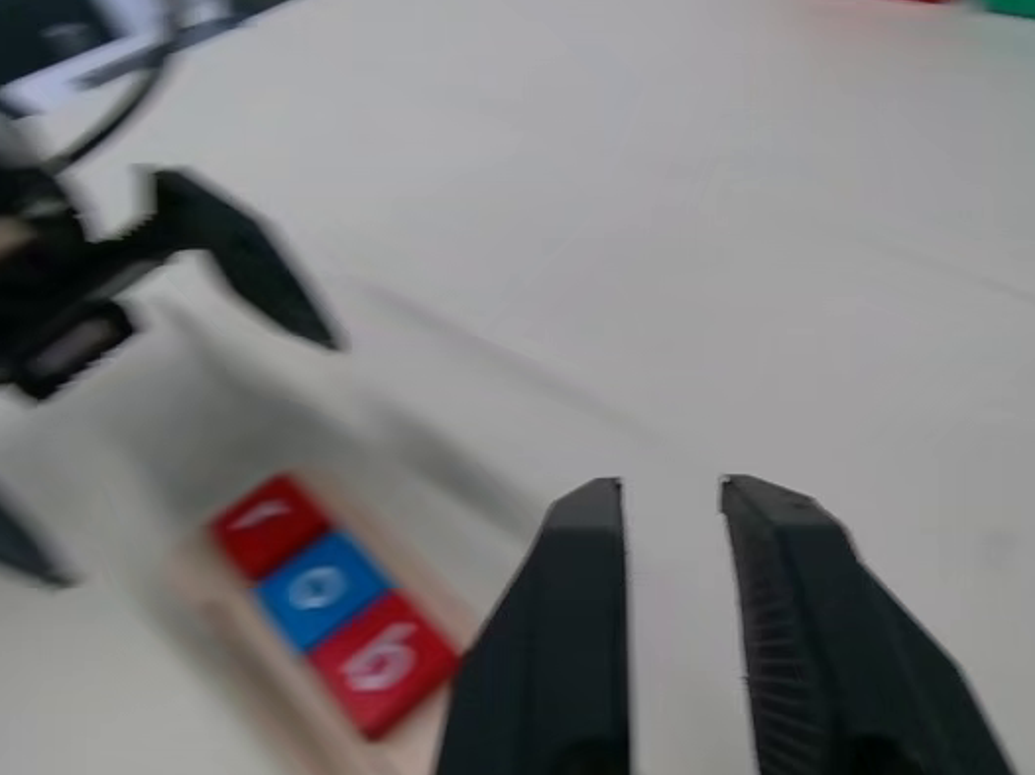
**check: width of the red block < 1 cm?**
no

